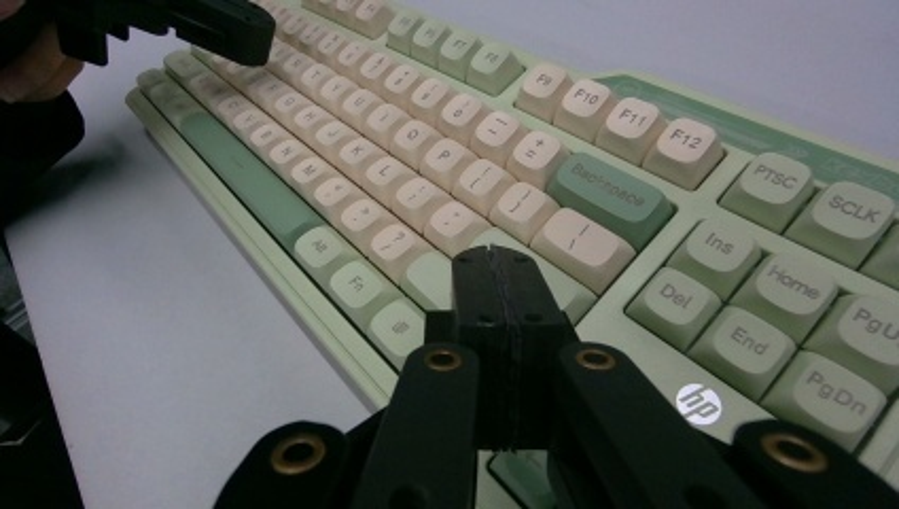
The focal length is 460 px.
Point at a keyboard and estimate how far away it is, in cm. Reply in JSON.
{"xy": [410, 145], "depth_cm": 17.8}
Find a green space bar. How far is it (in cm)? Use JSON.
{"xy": [289, 217], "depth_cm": 17.4}
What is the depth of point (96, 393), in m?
0.183
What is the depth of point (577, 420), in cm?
6.1
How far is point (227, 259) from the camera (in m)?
0.208
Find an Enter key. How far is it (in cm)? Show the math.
Location: (590, 187)
Opposite edges: (560, 168), (661, 227)
Apparent size = √((661 − 560)² + (227 − 168)²) = 117 px
Physical size ≈ 3.6 cm
Depth = focal length × physical size / apparent size = 460 × 3.6 / 117 = 14.2 cm
